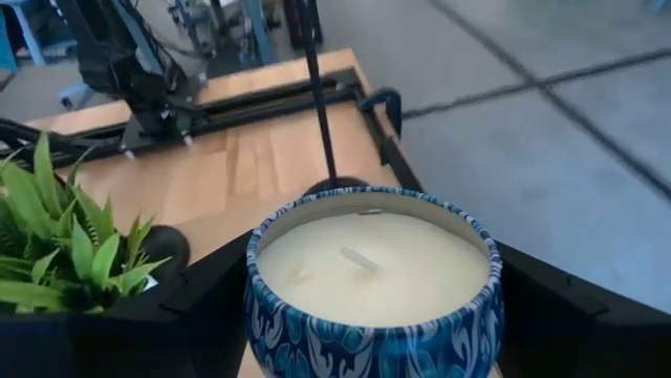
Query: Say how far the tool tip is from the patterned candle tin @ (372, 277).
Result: 0.028 m
